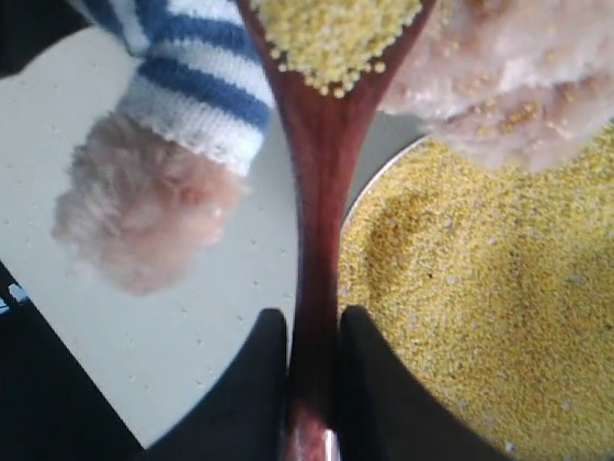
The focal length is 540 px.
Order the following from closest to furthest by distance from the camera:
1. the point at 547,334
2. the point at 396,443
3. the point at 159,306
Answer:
the point at 396,443
the point at 547,334
the point at 159,306

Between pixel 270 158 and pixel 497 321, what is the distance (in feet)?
0.450

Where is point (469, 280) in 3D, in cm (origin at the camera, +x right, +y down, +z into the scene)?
(6.8, 2.1, 22.7)

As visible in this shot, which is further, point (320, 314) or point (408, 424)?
point (320, 314)

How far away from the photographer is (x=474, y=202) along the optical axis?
217 mm

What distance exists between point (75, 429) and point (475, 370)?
25.2cm

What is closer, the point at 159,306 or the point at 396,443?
the point at 396,443

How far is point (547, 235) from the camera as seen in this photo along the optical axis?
0.220 meters

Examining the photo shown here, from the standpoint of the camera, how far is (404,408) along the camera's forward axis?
81mm

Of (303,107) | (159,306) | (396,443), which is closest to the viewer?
(396,443)

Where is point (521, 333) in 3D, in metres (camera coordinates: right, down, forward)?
(0.091, 0.043, 0.231)

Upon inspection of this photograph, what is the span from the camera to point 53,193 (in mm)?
311

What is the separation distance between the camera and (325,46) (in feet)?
0.315

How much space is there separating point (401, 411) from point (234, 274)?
22.8 centimetres

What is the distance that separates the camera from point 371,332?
10.7cm

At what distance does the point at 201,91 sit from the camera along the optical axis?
0.473 ft

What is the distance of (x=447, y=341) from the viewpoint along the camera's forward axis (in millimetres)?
230

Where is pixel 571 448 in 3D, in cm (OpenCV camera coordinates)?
(10.6, 8.7, 22.1)

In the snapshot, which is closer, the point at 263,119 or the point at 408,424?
the point at 408,424

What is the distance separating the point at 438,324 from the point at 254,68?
0.136 meters

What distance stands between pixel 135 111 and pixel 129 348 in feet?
0.691

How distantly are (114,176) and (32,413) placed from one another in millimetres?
273

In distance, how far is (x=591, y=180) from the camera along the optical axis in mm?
204
